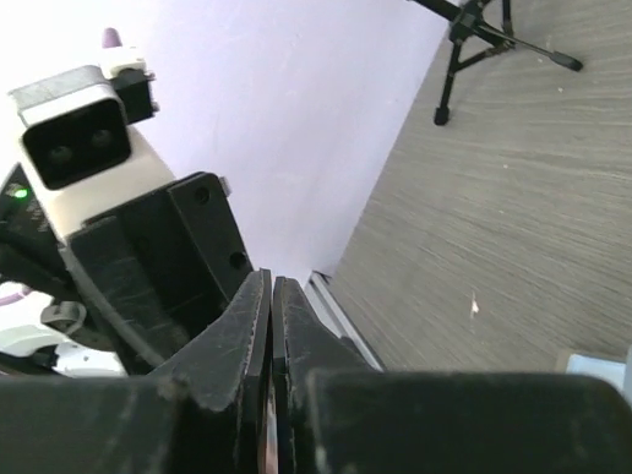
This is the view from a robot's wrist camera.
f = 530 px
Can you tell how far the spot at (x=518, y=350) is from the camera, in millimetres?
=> 372 millimetres
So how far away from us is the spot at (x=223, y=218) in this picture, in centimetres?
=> 22.2 centimetres
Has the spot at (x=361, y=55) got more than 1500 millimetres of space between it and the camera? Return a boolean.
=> false
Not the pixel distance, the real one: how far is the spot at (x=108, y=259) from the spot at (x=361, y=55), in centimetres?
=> 60.7 centimetres
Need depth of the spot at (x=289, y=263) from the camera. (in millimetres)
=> 782 millimetres
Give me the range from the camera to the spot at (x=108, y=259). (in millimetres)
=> 203 millimetres
